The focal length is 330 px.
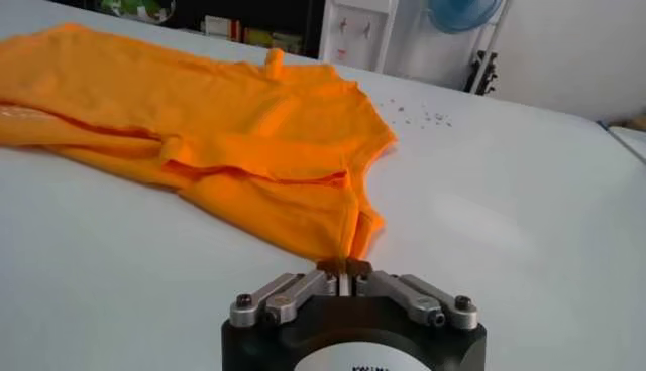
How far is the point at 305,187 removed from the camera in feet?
0.935

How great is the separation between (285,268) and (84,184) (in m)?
0.174

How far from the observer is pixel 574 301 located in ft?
0.770

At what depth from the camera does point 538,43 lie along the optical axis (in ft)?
5.422

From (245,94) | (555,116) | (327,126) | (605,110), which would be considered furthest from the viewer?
(605,110)

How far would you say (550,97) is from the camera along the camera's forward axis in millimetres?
1785

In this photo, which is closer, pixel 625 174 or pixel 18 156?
pixel 18 156

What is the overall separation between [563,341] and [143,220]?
29.3 centimetres

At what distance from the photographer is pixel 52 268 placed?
196mm

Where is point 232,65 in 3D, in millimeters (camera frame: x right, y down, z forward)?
(-142, -183, 495)

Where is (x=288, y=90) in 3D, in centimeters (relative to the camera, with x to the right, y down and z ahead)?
(-5.3, -13.3, 45.7)

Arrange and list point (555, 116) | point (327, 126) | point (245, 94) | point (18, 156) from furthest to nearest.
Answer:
point (555, 116), point (245, 94), point (327, 126), point (18, 156)

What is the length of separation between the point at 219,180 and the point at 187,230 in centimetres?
5.1

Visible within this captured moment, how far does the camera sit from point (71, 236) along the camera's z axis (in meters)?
0.216

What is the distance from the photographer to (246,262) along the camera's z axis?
22.1 cm

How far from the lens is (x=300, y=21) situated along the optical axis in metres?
1.740

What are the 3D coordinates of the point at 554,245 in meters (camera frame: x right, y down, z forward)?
(0.197, 0.051, 0.283)

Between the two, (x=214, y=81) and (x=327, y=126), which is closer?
(x=327, y=126)

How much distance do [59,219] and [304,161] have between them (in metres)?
0.188

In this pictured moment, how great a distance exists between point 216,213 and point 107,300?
0.294ft

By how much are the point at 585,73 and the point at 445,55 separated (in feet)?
2.359

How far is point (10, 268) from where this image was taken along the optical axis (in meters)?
0.192

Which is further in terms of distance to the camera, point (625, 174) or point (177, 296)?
point (625, 174)
